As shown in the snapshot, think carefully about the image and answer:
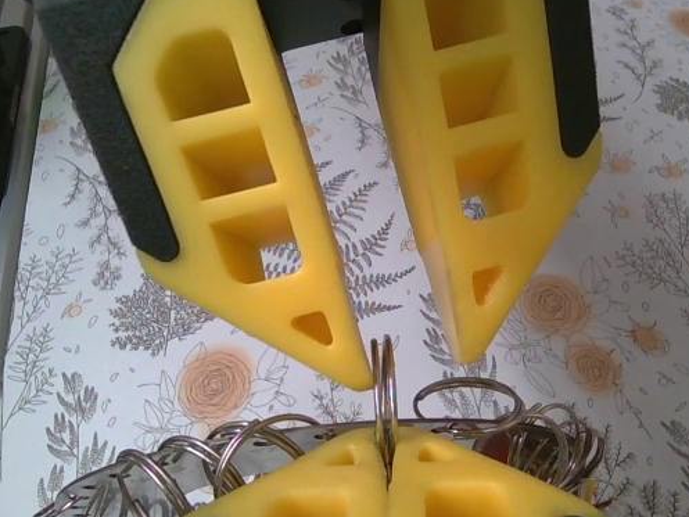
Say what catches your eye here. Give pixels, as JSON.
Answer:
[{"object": "thin upright wire ring", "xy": [384, 366]}]

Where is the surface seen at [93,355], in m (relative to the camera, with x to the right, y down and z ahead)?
(-0.139, 0.054, 0.310)

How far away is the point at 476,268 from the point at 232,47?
0.160ft

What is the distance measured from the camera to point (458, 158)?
80 mm

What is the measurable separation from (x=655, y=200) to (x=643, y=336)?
0.343 feet

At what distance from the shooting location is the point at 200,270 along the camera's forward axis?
0.273ft

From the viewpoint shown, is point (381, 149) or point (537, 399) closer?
point (537, 399)

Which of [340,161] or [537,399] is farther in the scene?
[340,161]

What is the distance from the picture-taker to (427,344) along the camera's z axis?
300 mm

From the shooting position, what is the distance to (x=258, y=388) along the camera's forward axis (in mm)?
292

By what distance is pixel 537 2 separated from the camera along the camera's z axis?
7.4cm

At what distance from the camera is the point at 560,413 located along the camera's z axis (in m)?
0.272

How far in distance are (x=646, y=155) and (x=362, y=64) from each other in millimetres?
228

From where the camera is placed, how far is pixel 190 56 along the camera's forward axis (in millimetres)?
79

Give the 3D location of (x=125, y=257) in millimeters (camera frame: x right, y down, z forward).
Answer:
(-136, -1, 346)

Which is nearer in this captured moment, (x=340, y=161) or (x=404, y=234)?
(x=404, y=234)

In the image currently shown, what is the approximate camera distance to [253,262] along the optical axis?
94 millimetres

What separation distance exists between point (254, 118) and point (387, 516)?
0.183 ft
